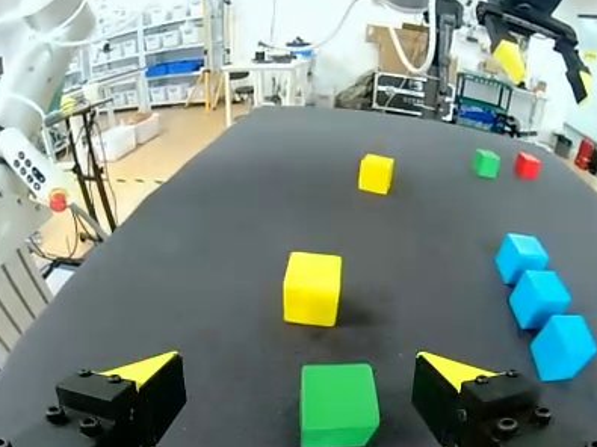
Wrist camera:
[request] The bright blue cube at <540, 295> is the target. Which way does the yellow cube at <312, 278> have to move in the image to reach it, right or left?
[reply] Right
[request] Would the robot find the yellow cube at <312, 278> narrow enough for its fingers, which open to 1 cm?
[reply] No
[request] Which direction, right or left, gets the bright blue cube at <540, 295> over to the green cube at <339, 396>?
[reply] Left
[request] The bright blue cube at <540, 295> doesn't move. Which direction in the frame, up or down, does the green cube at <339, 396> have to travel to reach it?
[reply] Up
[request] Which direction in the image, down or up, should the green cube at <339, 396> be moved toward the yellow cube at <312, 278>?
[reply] Up
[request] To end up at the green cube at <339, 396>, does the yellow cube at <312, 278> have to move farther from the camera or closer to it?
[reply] Closer
